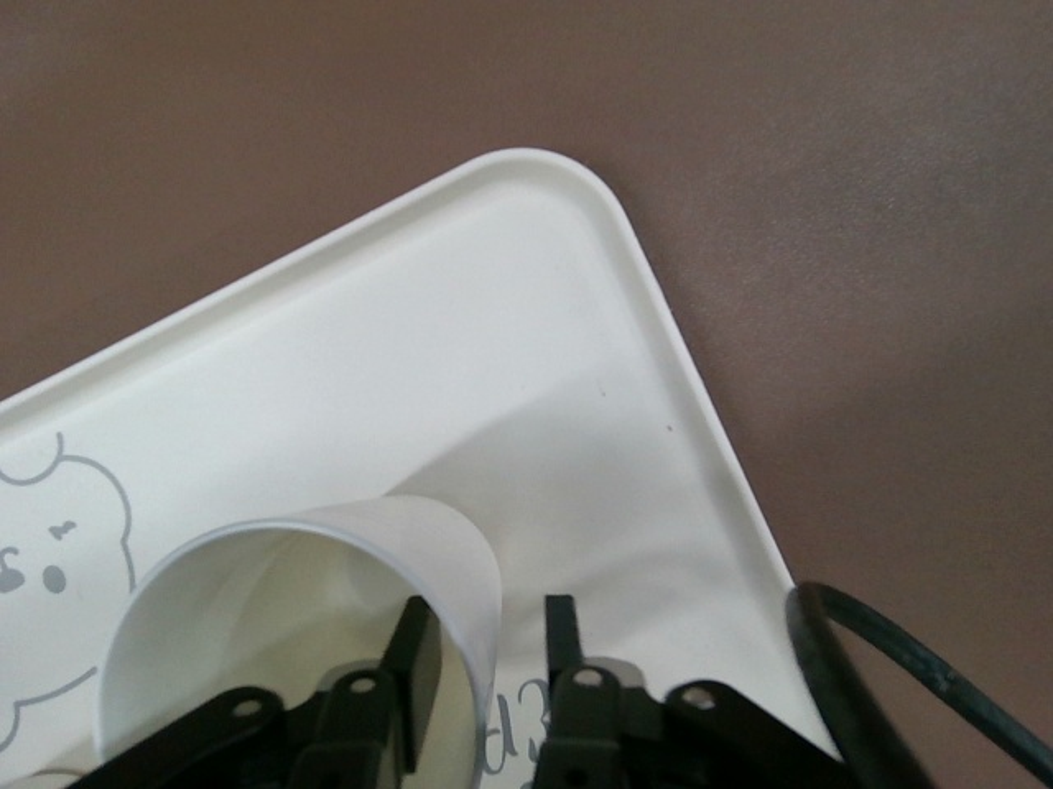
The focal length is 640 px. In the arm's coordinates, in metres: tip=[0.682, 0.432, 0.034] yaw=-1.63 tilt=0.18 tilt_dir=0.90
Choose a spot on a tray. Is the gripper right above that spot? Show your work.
Tray: pixel (469, 349)
Going straight down, the gripper lands at: (490, 625)
Error right in the image ≈ -0.011 m
Error up in the image ≈ 0.073 m
Image right, in the arm's axes = (cos(yaw), sin(yaw)) = (cos(-1.63), sin(-1.63)) = (-0.059, -0.998)
Image up, in the arm's axes = (-sin(yaw), cos(yaw)) = (0.998, -0.059)
Move = error right × image right + error up × image up = -0.011 × (-0.059, -0.998) + 0.073 × (0.998, -0.059) = (0.074, 0.007) m
New position = tip + move = (0.682, 0.432) + (0.074, 0.007) = (0.756, 0.439) m
Length of the move = √(0.074² + 0.007²) = 0.074 m
Lined up (within 0.02 m)? 0.074 ≥ 0.02, so no
